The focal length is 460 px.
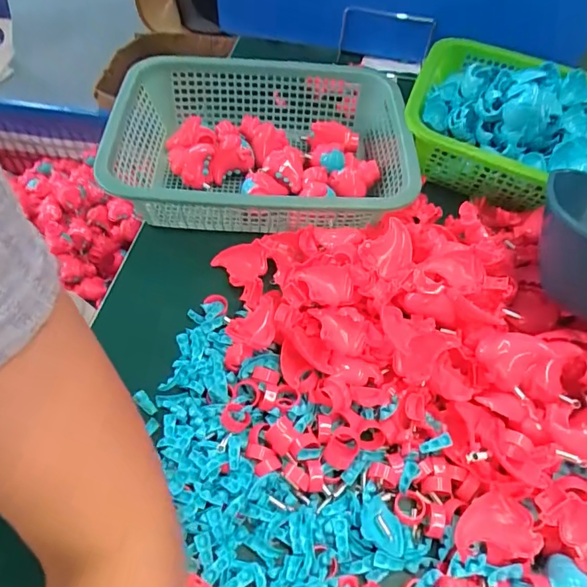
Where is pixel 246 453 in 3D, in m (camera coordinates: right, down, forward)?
(-0.041, 0.139, 0.402)

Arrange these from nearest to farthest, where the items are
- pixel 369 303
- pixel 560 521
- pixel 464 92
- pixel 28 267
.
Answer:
pixel 28 267 < pixel 560 521 < pixel 369 303 < pixel 464 92

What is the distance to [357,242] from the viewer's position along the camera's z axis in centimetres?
47.5

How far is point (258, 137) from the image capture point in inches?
23.70

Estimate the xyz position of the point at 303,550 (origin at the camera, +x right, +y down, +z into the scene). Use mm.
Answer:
(8, 203, 367)

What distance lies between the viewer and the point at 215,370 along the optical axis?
0.45 m

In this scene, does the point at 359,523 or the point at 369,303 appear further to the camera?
the point at 369,303

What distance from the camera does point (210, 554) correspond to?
36.4 cm

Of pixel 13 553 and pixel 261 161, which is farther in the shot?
pixel 261 161

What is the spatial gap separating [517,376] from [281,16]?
62.4cm

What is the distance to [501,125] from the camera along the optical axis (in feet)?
1.83

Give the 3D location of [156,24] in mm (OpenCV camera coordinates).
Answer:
(-377, -741, 1278)

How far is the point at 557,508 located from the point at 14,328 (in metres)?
0.39

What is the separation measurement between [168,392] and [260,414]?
0.09 metres

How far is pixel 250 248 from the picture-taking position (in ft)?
1.71

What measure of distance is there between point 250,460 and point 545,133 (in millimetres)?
526

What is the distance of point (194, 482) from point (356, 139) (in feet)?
1.54

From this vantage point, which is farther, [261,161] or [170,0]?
[170,0]

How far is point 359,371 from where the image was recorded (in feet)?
1.35

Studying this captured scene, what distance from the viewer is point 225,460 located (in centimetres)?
39.4

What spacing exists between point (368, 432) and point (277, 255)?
8.37 inches

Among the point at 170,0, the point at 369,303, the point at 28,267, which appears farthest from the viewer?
the point at 170,0

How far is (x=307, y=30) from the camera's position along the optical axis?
2.513ft
